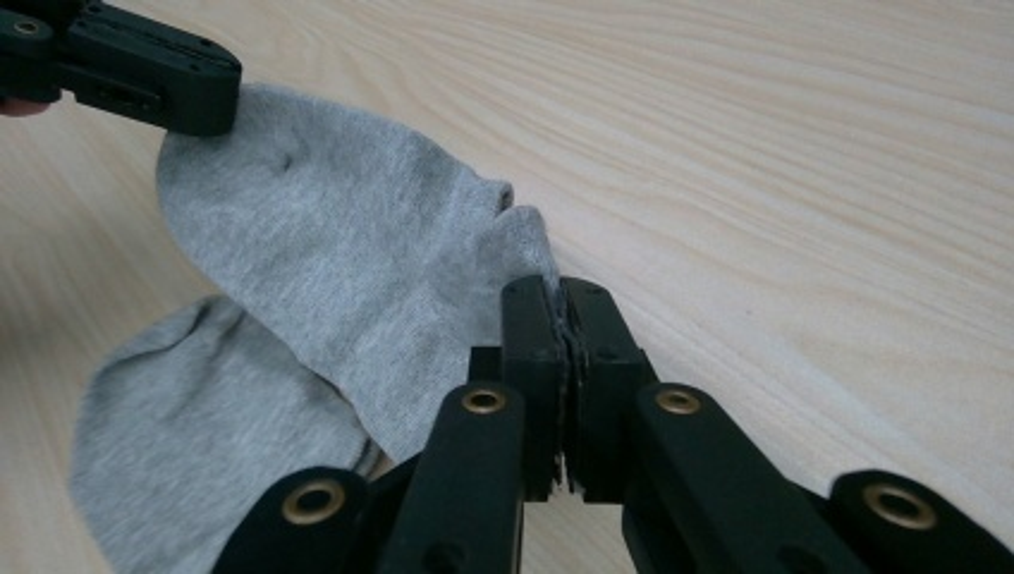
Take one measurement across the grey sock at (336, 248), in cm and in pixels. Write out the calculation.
Actual size ≈ 7.6 cm
Edge pixels: (265, 321), (436, 148)
Size in the image = √((436 - 265)² + (321 - 148)²) = 243 px
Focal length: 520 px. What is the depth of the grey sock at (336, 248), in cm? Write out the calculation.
Depth = focal length × actual size / size in the image = 520 × 7.6 / 243 = 16.3 cm
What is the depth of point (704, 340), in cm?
16.5
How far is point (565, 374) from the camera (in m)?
0.08
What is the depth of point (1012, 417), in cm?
13.9
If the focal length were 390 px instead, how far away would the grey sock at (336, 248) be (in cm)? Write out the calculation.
Depth = focal length × actual size / size in the image = 390 × 7.6 / 243 = 12.2 cm
